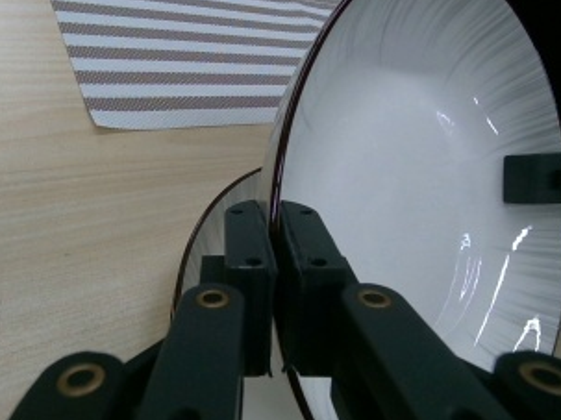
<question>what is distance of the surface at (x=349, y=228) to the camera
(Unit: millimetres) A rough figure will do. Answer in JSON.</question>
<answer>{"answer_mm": 162}</answer>
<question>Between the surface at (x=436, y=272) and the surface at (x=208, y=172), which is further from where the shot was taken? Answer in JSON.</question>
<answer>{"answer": "surface at (x=208, y=172)"}</answer>
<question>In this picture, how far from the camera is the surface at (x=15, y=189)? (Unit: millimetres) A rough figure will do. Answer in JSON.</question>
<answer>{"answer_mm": 166}</answer>
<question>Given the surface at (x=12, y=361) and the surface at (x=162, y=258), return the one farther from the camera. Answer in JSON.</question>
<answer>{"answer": "surface at (x=162, y=258)"}</answer>
